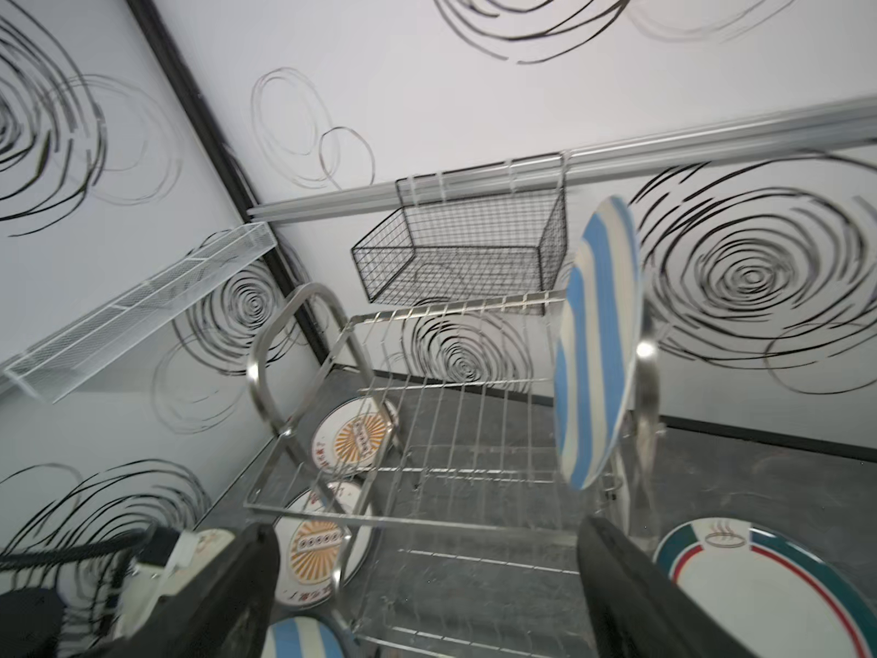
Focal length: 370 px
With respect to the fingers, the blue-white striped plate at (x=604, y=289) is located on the right.
